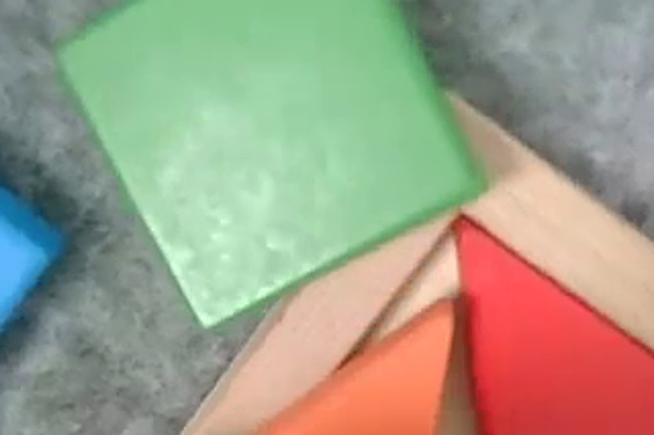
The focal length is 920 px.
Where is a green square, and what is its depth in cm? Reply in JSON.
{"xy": [268, 109], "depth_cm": 9.8}
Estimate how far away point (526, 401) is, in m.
0.120
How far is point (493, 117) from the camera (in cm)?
11.3
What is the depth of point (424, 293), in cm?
11.7
